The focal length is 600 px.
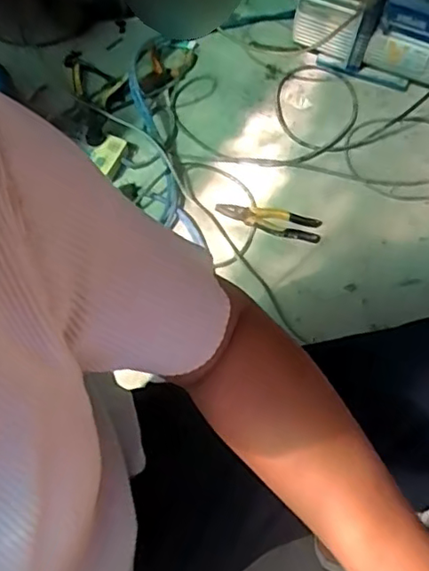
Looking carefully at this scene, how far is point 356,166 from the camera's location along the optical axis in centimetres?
120.1

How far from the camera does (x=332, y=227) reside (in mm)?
1143

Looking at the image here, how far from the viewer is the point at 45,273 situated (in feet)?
0.77

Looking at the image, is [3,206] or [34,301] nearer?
[3,206]

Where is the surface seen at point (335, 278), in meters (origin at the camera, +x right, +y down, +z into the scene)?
(0.224, -0.013, 1.111)

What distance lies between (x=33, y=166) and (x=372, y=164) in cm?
108.6

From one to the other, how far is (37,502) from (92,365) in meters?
0.07

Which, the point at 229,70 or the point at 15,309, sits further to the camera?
the point at 229,70

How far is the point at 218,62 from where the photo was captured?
50.53 inches

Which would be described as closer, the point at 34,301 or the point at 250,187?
the point at 34,301

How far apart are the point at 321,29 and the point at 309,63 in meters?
0.08

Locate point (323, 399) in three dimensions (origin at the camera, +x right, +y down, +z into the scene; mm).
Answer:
(64, 66, 353)

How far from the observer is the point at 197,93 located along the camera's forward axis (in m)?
1.27

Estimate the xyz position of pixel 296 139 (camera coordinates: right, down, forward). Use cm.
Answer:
(16.7, -29.7, 122.0)

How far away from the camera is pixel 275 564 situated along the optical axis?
85.2cm

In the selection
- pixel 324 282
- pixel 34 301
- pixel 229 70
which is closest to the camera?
pixel 34 301

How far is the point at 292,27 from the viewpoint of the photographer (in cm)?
130.1

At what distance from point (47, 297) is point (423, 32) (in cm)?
115.9

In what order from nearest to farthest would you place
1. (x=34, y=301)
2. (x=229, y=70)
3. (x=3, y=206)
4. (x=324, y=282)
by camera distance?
(x=3, y=206) < (x=34, y=301) < (x=324, y=282) < (x=229, y=70)

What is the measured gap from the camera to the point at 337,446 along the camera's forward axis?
0.33 meters

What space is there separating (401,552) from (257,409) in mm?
107

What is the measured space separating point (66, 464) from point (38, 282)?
108mm

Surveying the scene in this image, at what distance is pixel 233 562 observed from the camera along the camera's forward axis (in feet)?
1.71
